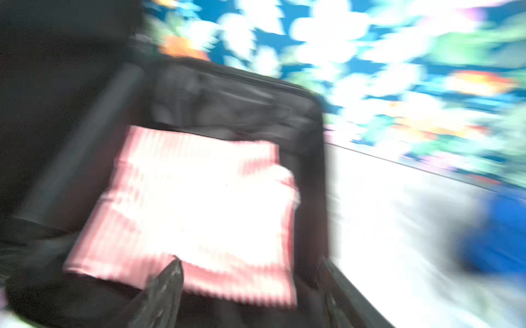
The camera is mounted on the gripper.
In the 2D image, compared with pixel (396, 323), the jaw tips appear higher.
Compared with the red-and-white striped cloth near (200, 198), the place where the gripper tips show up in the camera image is lower.
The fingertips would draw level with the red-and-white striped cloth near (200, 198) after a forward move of 17.4 centimeters.
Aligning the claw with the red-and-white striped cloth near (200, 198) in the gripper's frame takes 7.9 centimeters to the left and 8.3 centimeters down.
